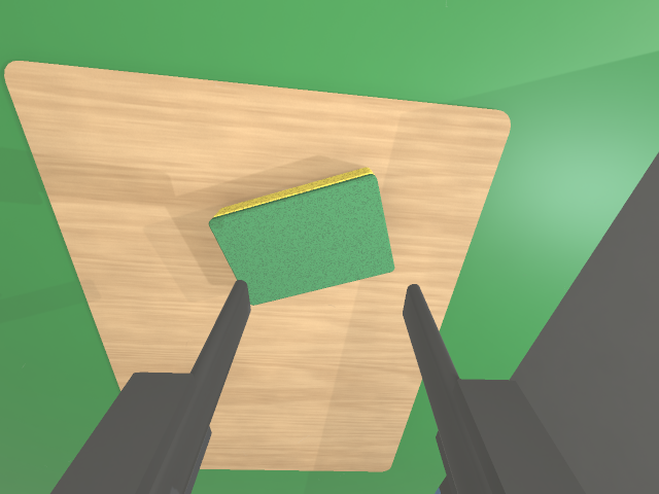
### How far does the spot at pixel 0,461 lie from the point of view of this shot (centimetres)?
Around 33.5 centimetres.

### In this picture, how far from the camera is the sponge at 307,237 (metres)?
Around 0.182 metres.

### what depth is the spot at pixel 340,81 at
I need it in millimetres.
Around 167 millimetres.

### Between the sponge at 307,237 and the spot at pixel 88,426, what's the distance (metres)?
Around 0.343 metres.

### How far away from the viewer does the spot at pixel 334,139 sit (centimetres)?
Around 17.9 centimetres.

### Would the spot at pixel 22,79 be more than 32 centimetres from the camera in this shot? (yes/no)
No.

